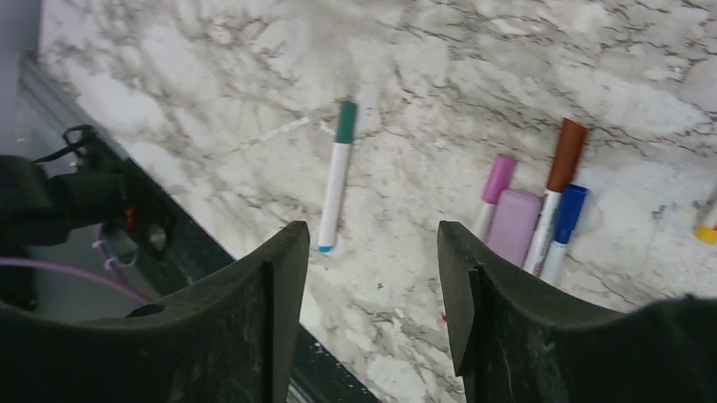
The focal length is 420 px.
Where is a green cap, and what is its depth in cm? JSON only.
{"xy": [347, 120], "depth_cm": 30.9}
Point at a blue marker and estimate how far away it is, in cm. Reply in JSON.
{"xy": [574, 193], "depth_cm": 22.9}
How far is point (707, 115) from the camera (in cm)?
20.3
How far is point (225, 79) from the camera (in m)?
0.378
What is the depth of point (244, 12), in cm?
35.3
